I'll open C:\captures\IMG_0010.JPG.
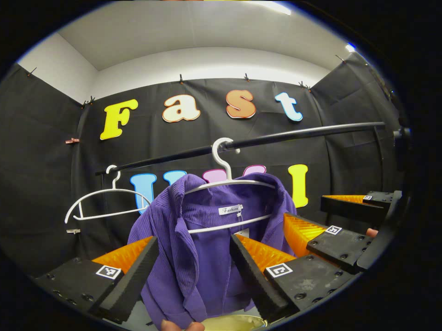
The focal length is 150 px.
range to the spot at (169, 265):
19.6 centimetres.
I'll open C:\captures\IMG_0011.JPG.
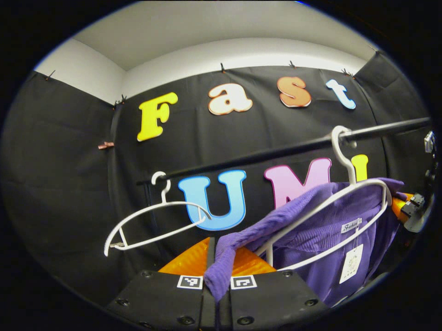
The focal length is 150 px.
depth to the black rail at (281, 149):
21.9 centimetres.
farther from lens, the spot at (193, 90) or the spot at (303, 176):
The spot at (193, 90).
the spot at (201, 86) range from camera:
78.8 centimetres.
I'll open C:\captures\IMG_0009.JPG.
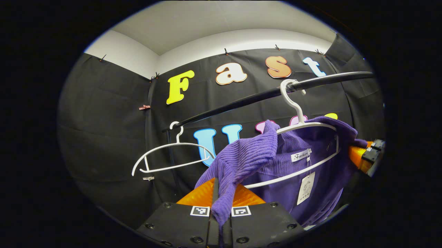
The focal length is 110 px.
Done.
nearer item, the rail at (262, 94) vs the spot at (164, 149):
The rail at (262, 94).
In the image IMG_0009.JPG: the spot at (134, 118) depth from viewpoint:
77.8 centimetres.
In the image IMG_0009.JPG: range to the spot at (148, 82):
97.8 centimetres.
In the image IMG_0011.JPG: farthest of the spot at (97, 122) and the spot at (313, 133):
The spot at (97, 122).
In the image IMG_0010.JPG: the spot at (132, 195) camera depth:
71.0 centimetres.
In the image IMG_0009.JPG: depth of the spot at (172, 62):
128.7 centimetres.
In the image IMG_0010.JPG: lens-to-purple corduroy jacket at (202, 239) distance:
25.0 centimetres.
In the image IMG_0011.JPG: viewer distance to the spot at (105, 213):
65.6 centimetres.
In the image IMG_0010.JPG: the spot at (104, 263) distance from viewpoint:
5.8 centimetres.
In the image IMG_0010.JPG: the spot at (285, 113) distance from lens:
87.8 centimetres.
